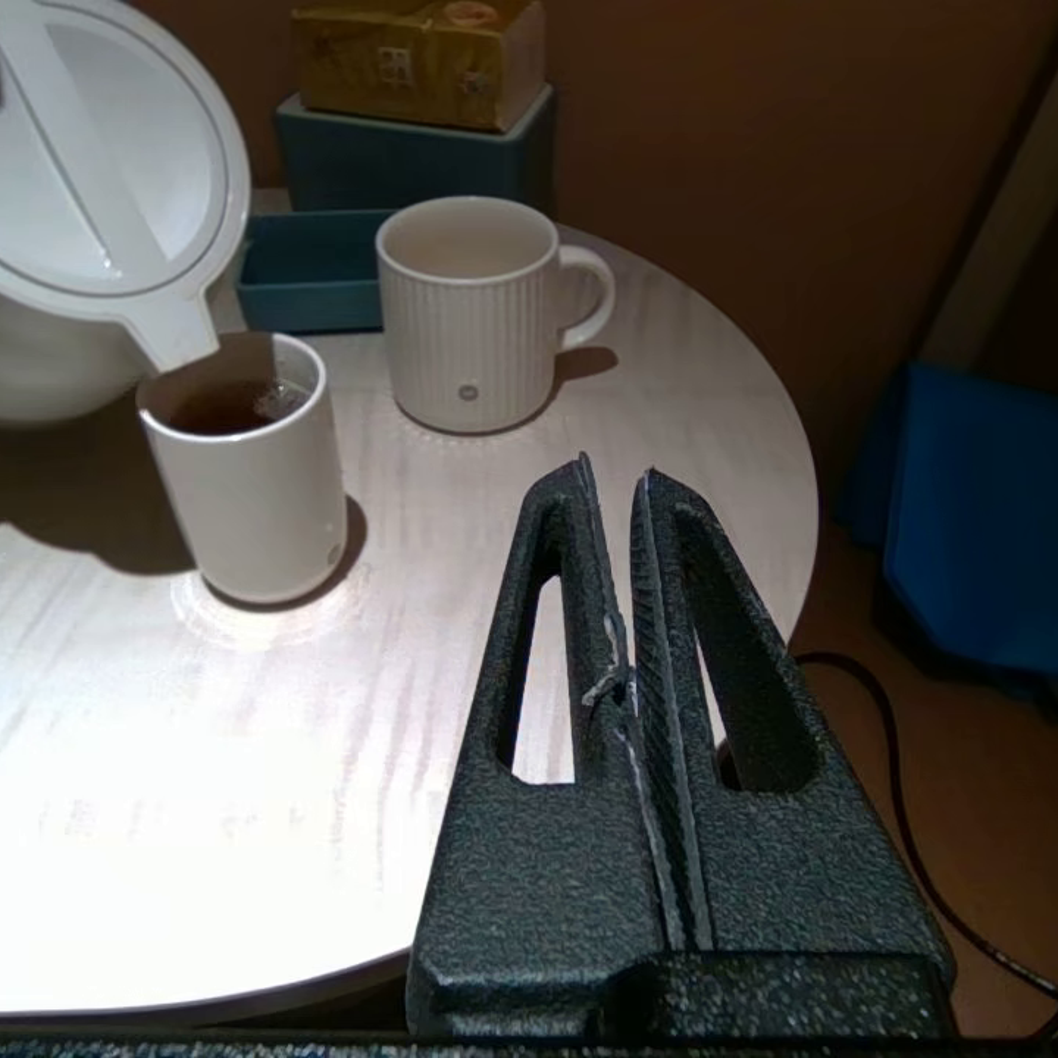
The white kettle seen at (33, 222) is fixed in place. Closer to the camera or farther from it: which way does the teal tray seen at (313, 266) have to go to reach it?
closer
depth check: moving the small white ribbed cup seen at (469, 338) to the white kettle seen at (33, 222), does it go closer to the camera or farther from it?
closer
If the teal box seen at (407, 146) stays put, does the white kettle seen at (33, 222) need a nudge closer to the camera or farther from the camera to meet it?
farther
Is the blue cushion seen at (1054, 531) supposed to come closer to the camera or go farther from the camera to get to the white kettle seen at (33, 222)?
closer
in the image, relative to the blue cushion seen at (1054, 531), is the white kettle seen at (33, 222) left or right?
left
